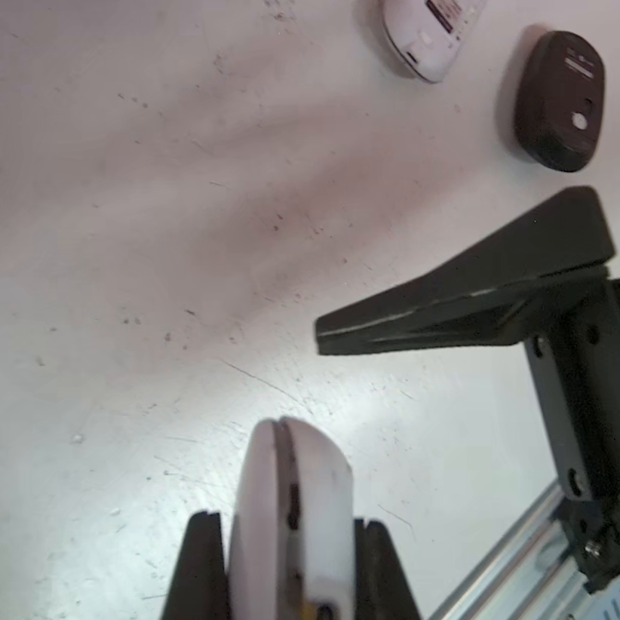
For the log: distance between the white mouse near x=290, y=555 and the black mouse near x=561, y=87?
roughly 13.4in
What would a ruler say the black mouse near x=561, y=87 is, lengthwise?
3.5in or so.
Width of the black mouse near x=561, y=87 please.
It's about 2.3in across.
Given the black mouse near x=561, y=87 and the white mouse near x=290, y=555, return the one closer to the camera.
The white mouse is in front.
